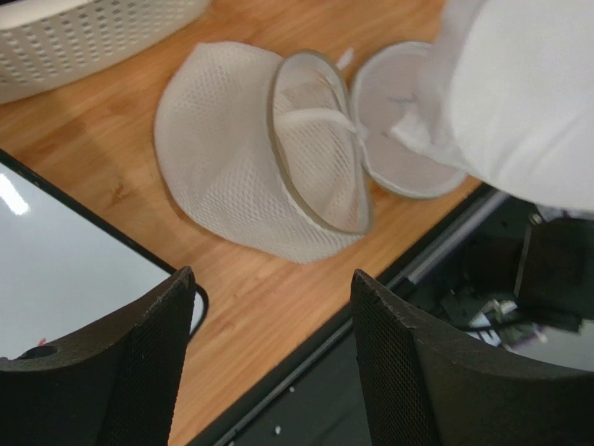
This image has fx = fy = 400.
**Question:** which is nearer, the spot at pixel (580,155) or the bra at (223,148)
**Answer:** The spot at pixel (580,155).

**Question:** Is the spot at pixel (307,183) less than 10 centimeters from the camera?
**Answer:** No.

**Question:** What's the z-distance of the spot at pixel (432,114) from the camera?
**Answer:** ~22.0 centimeters.

